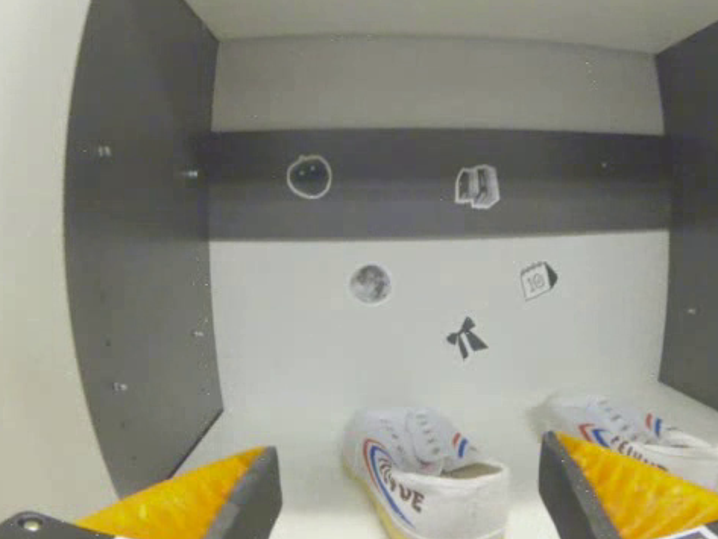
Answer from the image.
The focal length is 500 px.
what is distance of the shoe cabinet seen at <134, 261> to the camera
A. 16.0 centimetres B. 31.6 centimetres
B. 31.6 centimetres
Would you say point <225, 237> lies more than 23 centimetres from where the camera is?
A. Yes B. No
A. Yes
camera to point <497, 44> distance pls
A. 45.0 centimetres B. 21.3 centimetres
A. 45.0 centimetres
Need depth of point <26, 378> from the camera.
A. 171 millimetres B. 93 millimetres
A. 171 millimetres
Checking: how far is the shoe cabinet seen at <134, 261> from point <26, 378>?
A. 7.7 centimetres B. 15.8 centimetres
B. 15.8 centimetres
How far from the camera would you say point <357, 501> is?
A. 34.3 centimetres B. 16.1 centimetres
A. 34.3 centimetres
